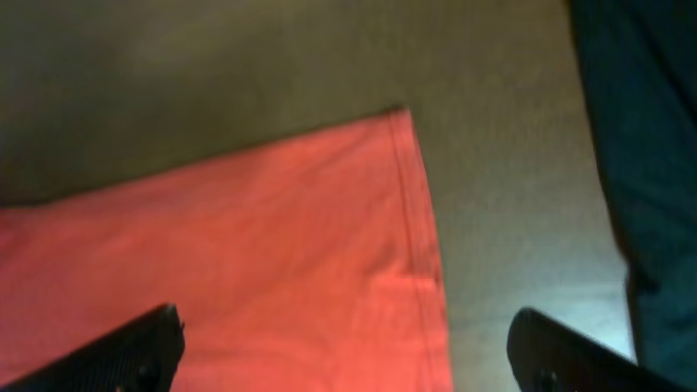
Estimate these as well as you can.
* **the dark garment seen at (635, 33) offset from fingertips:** 19.1 cm right, 7.2 cm up and 18.5 cm forward
